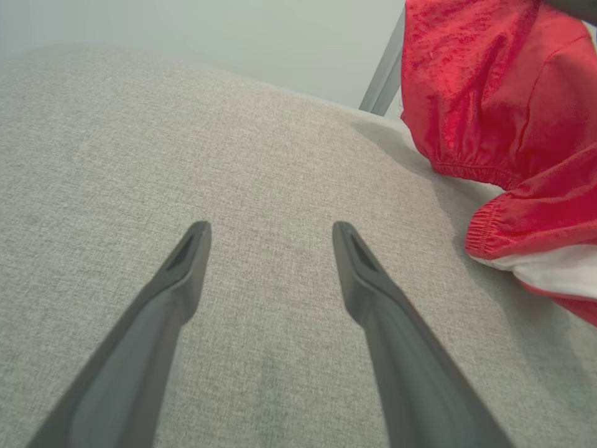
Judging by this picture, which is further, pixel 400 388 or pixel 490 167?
pixel 490 167

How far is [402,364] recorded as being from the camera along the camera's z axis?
0.066 m

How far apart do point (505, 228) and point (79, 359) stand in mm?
268

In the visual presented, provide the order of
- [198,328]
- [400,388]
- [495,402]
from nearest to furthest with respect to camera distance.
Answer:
[400,388] → [198,328] → [495,402]

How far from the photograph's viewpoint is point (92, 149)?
20.7 cm

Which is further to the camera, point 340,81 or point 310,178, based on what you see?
point 340,81

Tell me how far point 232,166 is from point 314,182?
2.75 inches

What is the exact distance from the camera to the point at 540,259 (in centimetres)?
21.0

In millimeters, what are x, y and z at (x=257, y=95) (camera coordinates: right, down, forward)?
(-49, -154, 354)

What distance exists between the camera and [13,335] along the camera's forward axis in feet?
0.405

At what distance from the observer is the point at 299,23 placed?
61.6 centimetres

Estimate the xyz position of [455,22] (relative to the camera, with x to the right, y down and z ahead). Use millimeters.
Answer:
(136, -175, 268)

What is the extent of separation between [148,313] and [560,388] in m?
0.248

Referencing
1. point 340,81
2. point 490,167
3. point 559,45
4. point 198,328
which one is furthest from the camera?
point 340,81

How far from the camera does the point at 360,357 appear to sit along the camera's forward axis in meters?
0.171

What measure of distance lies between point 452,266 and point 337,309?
0.343 feet

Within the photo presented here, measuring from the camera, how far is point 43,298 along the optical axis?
0.446ft

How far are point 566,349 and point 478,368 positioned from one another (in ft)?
0.261

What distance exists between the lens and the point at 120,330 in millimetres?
62

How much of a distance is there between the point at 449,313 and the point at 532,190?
4.16 inches

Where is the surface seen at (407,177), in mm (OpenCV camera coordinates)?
(104, -46, 304)

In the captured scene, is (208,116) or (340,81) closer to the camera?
(208,116)

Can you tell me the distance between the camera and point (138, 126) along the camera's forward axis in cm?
24.0
